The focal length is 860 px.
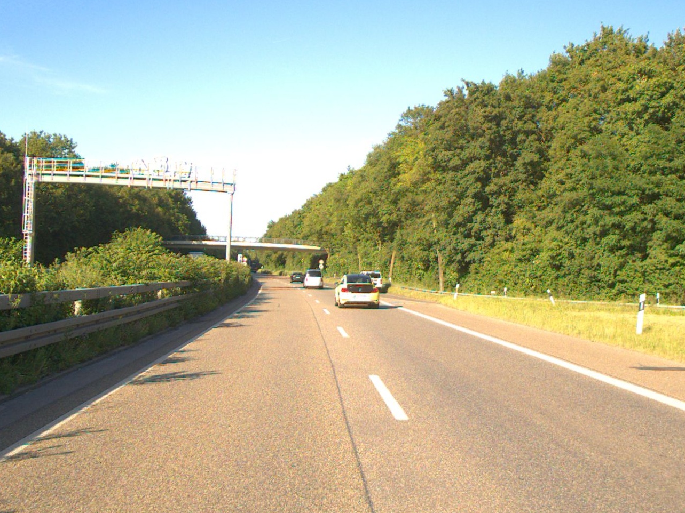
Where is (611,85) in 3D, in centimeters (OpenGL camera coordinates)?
(1696, 1031, -5427)

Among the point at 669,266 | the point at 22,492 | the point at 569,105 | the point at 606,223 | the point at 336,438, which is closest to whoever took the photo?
the point at 22,492

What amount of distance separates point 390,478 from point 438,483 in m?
0.41

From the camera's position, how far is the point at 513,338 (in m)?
21.2

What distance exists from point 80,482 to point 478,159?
56.9 metres

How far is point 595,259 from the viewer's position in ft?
158

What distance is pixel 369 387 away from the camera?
1173 cm

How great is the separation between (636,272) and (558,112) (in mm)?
15207

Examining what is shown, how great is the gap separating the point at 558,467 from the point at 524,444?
89 cm

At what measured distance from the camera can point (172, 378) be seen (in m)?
12.4

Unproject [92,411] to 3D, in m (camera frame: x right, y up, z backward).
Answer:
(-2.72, -1.61, -9.39)

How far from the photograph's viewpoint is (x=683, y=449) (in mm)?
7712

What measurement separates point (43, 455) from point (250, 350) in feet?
32.7

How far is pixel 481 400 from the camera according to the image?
1059cm

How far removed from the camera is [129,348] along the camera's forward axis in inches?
669

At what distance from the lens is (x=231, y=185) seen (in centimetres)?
7088

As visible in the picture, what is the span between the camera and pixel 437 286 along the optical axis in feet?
235

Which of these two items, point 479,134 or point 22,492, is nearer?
point 22,492

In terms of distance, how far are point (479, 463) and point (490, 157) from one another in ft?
184

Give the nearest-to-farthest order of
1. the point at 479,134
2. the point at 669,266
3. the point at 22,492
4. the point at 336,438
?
the point at 22,492
the point at 336,438
the point at 669,266
the point at 479,134

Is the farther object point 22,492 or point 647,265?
point 647,265

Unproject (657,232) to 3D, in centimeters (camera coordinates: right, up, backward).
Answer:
(1627, 121, -4428)

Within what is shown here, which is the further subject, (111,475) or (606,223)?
(606,223)
